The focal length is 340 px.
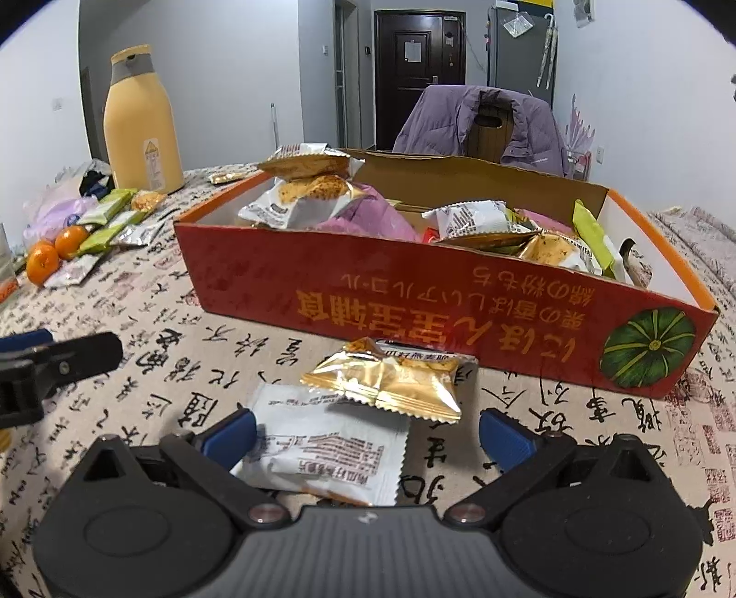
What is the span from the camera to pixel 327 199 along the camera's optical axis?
181 millimetres

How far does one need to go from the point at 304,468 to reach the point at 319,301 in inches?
3.83

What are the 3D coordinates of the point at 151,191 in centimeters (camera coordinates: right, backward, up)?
(-37.9, -47.0, 24.5)

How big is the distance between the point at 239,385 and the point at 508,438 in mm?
137

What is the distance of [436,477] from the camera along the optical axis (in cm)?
13.4

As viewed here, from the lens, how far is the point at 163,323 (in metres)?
0.218

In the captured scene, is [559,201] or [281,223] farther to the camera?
[559,201]

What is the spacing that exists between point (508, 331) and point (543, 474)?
0.103 metres

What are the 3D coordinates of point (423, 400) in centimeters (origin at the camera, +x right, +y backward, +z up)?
(1.9, -11.5, -2.4)

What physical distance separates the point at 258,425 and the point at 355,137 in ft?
13.508

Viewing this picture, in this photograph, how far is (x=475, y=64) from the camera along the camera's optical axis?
124.63 inches

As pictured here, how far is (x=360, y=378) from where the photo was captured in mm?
120

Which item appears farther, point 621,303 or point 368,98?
point 368,98

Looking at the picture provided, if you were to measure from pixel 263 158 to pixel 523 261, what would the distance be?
2.933 meters

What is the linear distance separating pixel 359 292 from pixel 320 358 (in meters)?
0.045

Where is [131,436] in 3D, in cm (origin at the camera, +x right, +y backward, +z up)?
(-12.7, -14.4, -5.6)

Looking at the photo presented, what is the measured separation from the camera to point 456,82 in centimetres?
339.7

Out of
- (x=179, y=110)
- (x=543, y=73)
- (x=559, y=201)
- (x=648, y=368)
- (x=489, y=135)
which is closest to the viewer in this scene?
(x=648, y=368)

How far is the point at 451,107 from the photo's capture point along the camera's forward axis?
0.906 metres

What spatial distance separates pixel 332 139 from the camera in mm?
2941

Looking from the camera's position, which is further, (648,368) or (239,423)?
(648,368)

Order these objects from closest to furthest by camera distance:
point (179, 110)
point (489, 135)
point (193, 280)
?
point (193, 280) → point (489, 135) → point (179, 110)

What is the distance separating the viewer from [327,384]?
11.7cm
